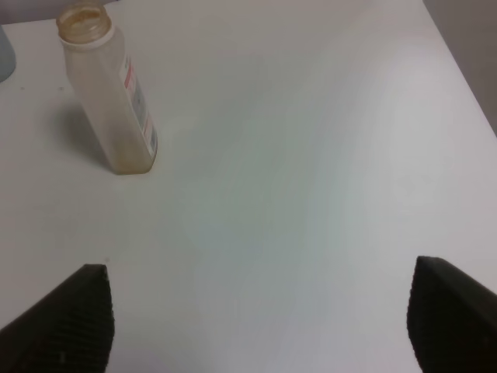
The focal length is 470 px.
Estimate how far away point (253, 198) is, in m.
0.390
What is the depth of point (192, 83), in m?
0.483
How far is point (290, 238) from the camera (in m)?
0.365
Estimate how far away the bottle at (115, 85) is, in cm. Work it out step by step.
True size: about 4.5 cm
Opposite edges: (79, 99), (136, 78)
Apparent size = sqrt((136 - 79)^2 + (99 - 78)^2) = 61 px
Distance = focal length * true size / apparent size = 470 * 4.5 / 61 = 34.7 cm
